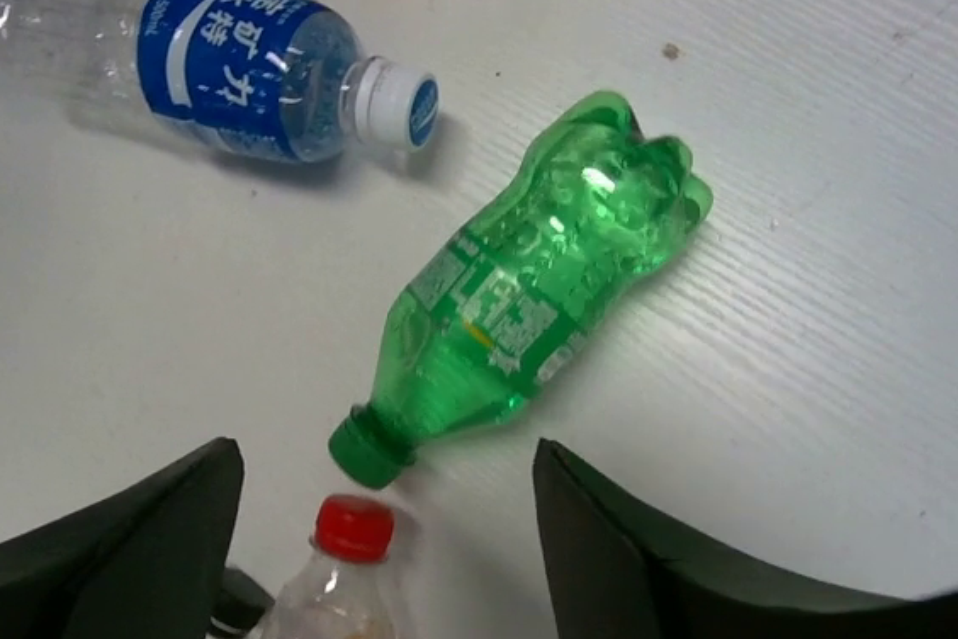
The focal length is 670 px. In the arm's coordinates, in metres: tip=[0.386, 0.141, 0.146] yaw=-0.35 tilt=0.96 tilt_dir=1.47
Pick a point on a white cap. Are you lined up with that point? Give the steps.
White cap: pixel (398, 97)
Where the gripper would land if lowered vertically: (509, 431)
Gap right in the picture ≈ -0.029 m
Gap up in the picture ≈ 0.121 m
Picture right, in the arm's axes = (cos(yaw), sin(yaw)) = (cos(-0.35), sin(-0.35)) = (0.939, -0.343)
Picture up, in the arm's axes = (-sin(yaw), cos(yaw)) = (0.343, 0.939)
Move = gap right × picture right + gap up × picture up = -0.029 × (0.939, -0.343) + 0.121 × (0.343, 0.939) = (0.014, 0.124) m
Goal = tip + move = (0.386, 0.141) + (0.014, 0.124) = (0.400, 0.265) m
Length of the move = √(0.014² + 0.124²) = 0.125 m
Lined up (within 0.02 m)? 0.125 ≥ 0.02, so no
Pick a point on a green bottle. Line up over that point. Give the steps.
Green bottle: pixel (605, 204)
Where the gripper would land if lowered vertically: (509, 431)
Gap right in the picture ≈ 0.043 m
Gap up in the picture ≈ 0.074 m
Picture right, in the arm's axes = (cos(yaw), sin(yaw)) = (cos(-0.35), sin(-0.35)) = (0.939, -0.343)
Picture up, in the arm's axes = (-sin(yaw), cos(yaw)) = (0.343, 0.939)
Move = gap right × picture right + gap up × picture up = 0.043 × (0.939, -0.343) + 0.074 × (0.343, 0.939) = (0.066, 0.055) m
Goal = tip + move = (0.386, 0.141) + (0.066, 0.055) = (0.452, 0.196) m
Length of the move = √(0.066² + 0.055²) = 0.086 m
Already lined up (within 0.02 m)? 0.086 ≥ 0.02, so no
